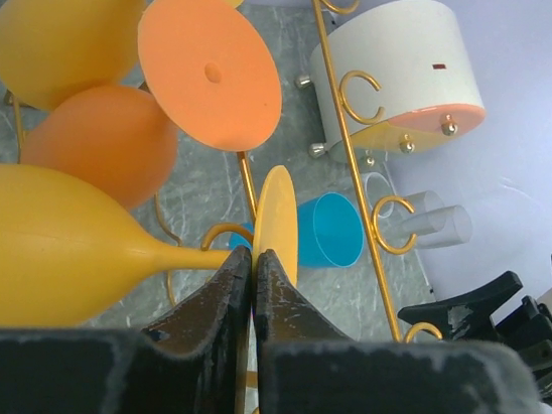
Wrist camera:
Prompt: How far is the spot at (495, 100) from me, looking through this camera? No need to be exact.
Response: Around 76 cm.

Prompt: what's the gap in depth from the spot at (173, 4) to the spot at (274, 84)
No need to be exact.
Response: Around 3 cm.

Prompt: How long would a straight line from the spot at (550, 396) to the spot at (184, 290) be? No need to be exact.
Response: Around 39 cm.

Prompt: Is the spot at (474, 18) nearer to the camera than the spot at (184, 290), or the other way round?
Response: The spot at (184, 290).

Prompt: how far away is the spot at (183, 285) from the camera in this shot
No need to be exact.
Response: Around 53 cm.

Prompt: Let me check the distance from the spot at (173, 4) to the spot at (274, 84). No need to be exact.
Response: Around 6 cm.

